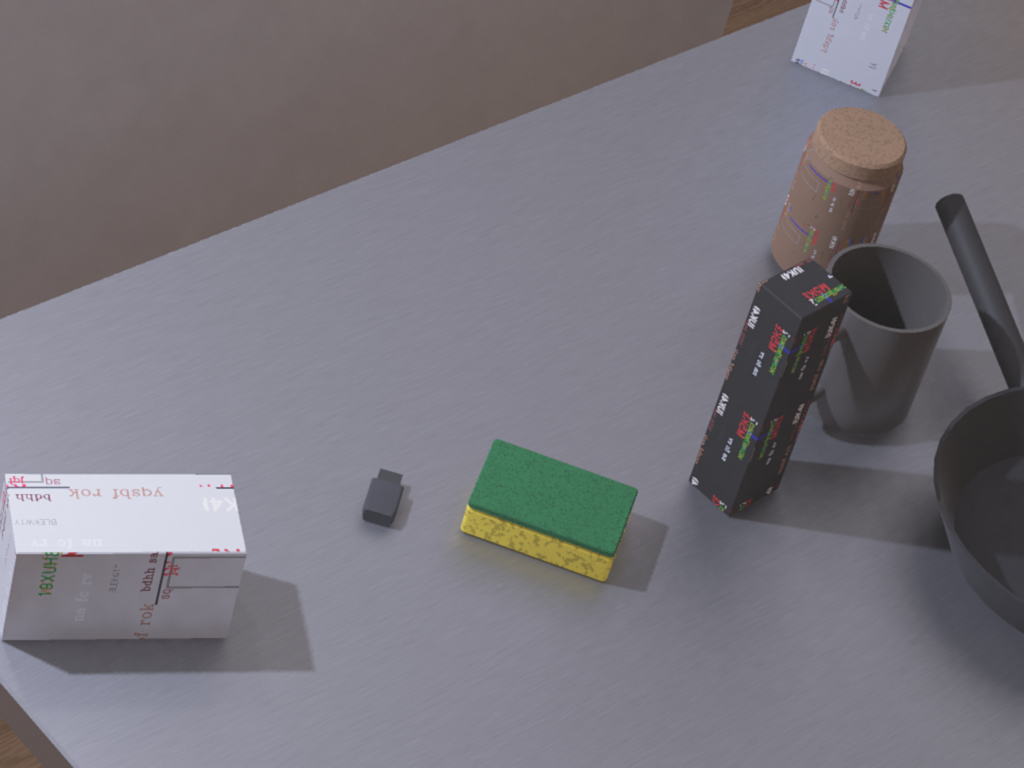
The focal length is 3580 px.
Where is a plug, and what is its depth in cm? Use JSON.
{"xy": [383, 498], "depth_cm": 230.1}
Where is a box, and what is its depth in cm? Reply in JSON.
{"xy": [118, 556], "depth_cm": 212.8}
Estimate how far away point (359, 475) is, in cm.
232.8
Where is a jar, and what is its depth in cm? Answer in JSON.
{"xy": [840, 187], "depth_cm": 249.2}
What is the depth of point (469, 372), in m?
2.421
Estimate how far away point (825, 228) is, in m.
2.518
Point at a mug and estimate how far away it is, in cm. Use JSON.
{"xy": [880, 338], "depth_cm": 240.0}
